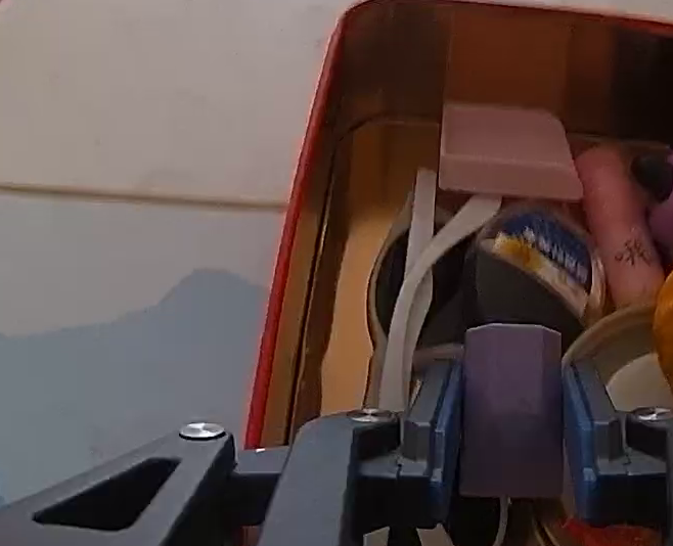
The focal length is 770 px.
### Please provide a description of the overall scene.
A dark gripper with blue-sided jaws holds a purple block above a red-rimmed container with a golden interior. Inside the container are assorted items, including a pale pink block, a pink cylindrical object with dark markings, pale strips and several rounded objects. To the left is a pale surface with a blue-grey area.

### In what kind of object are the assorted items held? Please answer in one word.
Container

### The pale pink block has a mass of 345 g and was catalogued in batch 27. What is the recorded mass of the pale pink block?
345 g

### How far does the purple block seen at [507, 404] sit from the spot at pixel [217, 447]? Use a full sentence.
The estimated distance from the purple block seen at [507, 404] to the spot at pixel [217, 447] is 2.5 inches.

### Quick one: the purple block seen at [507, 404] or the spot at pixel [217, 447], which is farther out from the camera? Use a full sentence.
Between the spot at pixel [217, 447] and the purple block seen at [507, 404], the one lying at greater depth is the purple block seen at [507, 404].

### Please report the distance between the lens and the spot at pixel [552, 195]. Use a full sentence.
The spot at pixel [552, 195] sits 8.3 inches from the camera.

